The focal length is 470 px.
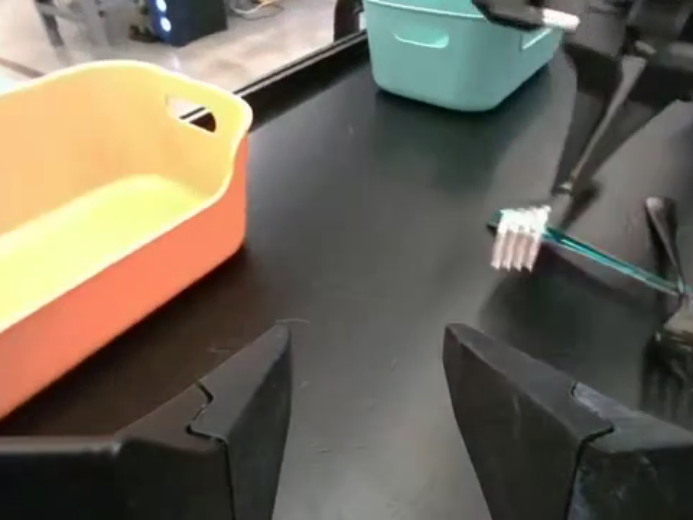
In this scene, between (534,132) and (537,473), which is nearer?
(537,473)

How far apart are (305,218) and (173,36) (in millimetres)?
3117

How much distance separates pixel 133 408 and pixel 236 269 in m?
0.092

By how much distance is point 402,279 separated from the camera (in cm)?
25.3

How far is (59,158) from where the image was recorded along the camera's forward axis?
0.909 feet

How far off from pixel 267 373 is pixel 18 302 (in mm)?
226

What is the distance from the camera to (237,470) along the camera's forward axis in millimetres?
62

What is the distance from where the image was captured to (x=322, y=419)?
19.2 centimetres

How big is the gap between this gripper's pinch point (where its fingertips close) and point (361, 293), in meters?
0.135

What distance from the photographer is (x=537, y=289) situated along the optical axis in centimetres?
24.6

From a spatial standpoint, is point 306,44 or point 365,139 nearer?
point 365,139

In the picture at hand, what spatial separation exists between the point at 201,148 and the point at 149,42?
10.697 feet

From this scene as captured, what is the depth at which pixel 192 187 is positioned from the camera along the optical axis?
0.985 feet

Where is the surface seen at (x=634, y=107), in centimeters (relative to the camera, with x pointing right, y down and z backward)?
(13.7, -7.3, -22.8)

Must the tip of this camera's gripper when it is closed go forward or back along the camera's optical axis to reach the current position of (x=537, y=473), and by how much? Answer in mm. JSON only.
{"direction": "back", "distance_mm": 40}

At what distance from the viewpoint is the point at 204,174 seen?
0.287 m

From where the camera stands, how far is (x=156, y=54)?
283.3 centimetres

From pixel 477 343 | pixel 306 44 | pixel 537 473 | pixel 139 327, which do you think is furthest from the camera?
pixel 306 44

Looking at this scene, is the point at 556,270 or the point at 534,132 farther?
the point at 534,132

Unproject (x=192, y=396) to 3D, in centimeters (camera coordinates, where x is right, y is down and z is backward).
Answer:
(-2.3, 2.0, -6.9)

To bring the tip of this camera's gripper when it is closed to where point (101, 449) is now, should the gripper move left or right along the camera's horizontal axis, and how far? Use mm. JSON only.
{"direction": "left", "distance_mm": 24}

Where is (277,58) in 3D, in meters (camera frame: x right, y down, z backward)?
(-0.406, -1.185, -2.737)

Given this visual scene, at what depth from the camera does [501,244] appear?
0.826 feet

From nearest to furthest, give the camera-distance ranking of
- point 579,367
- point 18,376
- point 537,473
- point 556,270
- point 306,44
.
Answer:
point 537,473, point 18,376, point 579,367, point 556,270, point 306,44

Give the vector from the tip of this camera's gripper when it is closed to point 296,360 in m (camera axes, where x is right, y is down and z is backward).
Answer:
(-0.028, 0.026, -0.105)

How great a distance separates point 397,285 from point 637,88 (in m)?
0.146

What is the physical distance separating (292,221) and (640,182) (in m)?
0.232
